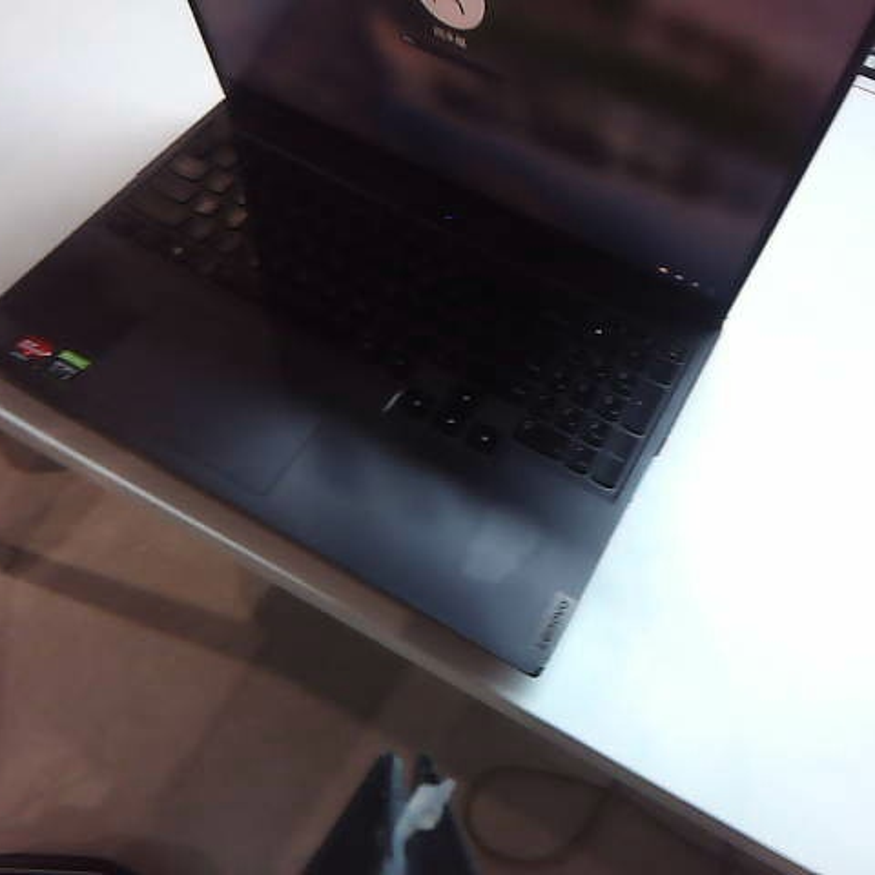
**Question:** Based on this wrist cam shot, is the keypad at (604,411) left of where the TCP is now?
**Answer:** No

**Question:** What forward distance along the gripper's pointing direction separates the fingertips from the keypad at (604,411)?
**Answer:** 33 centimetres

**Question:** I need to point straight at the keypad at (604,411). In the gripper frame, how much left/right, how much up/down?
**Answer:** Right 7 centimetres / down 14 centimetres

